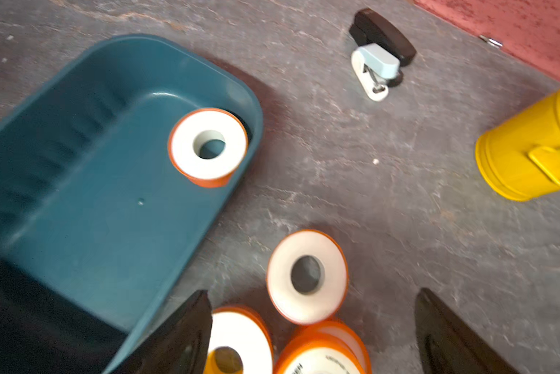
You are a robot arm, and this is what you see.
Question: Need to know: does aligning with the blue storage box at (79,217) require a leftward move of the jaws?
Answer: Yes.

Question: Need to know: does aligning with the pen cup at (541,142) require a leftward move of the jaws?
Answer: No.

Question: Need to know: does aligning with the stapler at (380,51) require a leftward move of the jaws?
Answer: No.

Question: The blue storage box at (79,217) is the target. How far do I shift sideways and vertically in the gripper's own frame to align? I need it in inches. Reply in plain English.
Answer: To center the blue storage box at (79,217) on the tool axis, the gripper moves 8.1 in to the left and 1.8 in down.

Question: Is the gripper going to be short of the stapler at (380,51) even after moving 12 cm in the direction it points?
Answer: Yes.

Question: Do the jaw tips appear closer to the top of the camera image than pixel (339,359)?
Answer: Yes.

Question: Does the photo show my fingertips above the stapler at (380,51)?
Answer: No.

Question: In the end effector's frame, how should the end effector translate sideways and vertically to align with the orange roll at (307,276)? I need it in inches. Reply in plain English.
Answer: To center the orange roll at (307,276) on the tool axis, the gripper moves 0.1 in to the left and 4.2 in down.

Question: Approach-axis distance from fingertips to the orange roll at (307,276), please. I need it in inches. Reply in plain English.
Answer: Ignoring sideways offset, the orange roll at (307,276) is ahead of the fingertips along the approach axis by 4.1 in.

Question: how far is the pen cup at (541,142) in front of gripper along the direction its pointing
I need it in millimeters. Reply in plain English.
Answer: Moving straight along its axis, the tool tip reaches the level of the pen cup at (541,142) after 160 mm.

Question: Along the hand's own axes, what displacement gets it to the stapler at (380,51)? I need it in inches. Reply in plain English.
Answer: The TCP reaches the stapler at (380,51) after a tool-frame translation of 3.3 in to the right, 2.8 in up and 10.2 in forward.

